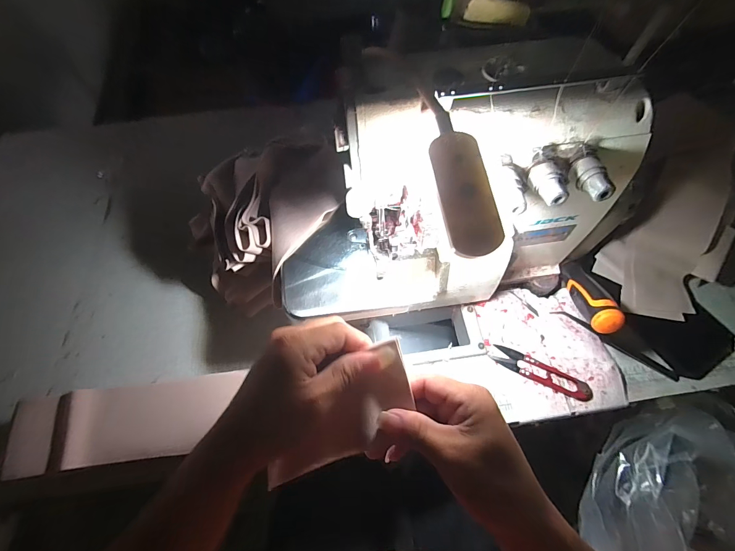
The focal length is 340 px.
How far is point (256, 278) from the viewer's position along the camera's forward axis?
39.2cm

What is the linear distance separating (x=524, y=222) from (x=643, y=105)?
0.117 m

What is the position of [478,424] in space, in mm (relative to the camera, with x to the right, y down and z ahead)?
(68, 91, 211)

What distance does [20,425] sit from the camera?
0.318m

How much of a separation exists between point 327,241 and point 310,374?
0.162 metres

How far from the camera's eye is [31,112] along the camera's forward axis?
1.123 metres

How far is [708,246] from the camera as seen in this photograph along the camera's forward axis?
384 mm

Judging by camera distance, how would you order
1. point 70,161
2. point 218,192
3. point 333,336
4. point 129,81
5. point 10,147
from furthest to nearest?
point 129,81, point 70,161, point 10,147, point 218,192, point 333,336

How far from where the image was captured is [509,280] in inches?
16.47

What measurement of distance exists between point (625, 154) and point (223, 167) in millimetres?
393

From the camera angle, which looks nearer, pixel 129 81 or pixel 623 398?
pixel 623 398

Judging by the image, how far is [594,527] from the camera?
35.2 cm

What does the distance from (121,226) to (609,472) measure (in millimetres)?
662

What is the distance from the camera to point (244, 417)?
0.203 m

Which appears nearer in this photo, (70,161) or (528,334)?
(528,334)

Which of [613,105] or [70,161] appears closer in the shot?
[613,105]

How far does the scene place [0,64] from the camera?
100.3 centimetres

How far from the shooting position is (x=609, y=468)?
1.185 feet

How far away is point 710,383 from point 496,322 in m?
0.230

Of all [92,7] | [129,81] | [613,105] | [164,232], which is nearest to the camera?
[613,105]

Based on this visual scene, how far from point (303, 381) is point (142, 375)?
288 millimetres

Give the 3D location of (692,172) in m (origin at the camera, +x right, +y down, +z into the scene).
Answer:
(0.361, -0.115, 0.384)

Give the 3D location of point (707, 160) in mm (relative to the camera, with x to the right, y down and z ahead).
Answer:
(370, -125, 375)
